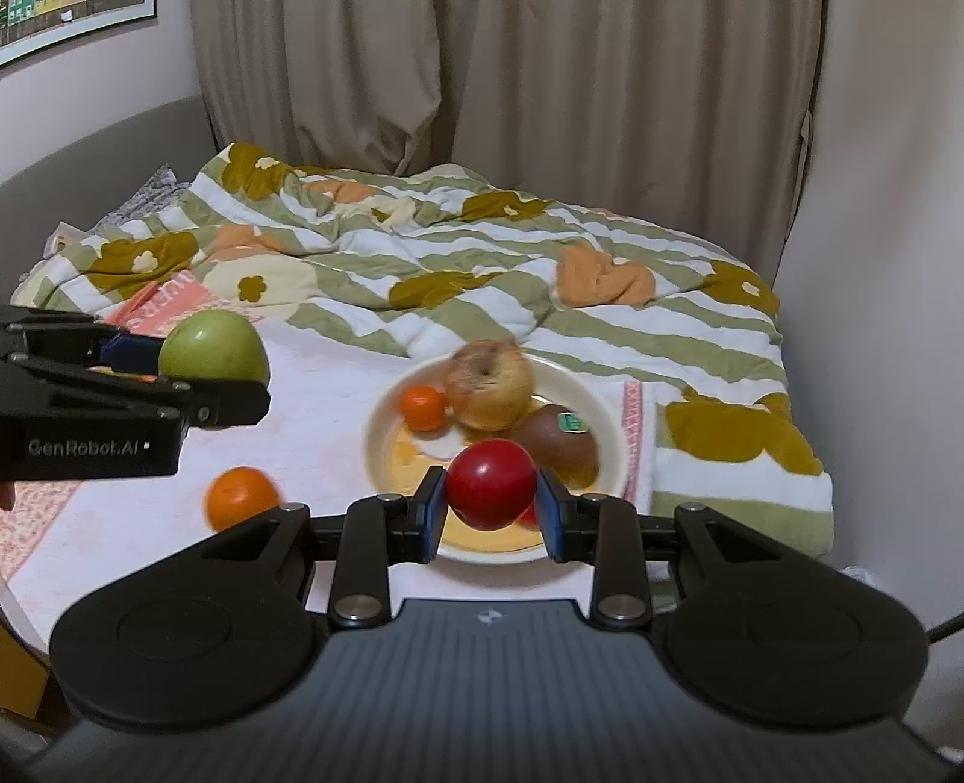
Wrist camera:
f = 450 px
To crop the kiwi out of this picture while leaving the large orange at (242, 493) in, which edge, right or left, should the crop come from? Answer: right
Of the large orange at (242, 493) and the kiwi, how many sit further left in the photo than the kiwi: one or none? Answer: one
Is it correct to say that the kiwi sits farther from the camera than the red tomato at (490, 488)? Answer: yes
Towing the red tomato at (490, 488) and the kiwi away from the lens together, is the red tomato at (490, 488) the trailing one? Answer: yes
